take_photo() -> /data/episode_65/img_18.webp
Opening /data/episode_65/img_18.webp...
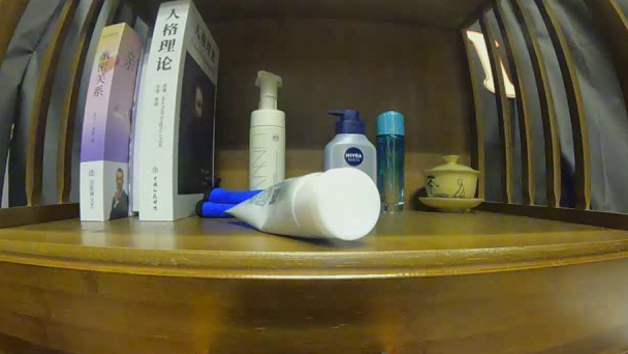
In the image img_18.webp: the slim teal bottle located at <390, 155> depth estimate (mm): 398
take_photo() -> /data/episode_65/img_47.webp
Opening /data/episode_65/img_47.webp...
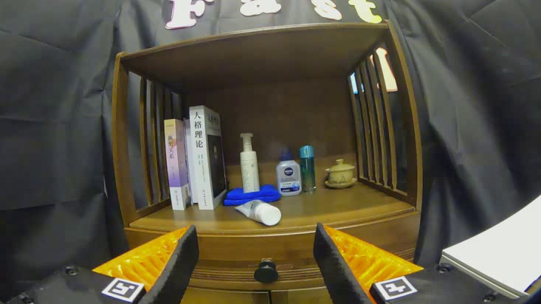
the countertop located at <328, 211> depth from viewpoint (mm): 447
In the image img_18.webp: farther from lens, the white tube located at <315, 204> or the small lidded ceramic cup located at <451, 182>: small lidded ceramic cup
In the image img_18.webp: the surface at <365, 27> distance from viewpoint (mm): 513
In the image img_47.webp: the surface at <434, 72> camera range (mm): 1029
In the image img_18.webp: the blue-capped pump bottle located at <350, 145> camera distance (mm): 381
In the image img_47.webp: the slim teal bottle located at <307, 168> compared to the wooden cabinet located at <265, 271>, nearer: wooden cabinet
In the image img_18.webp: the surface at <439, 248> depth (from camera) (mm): 144
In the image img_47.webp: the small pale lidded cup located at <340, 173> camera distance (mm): 605
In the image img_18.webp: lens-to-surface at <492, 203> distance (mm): 430
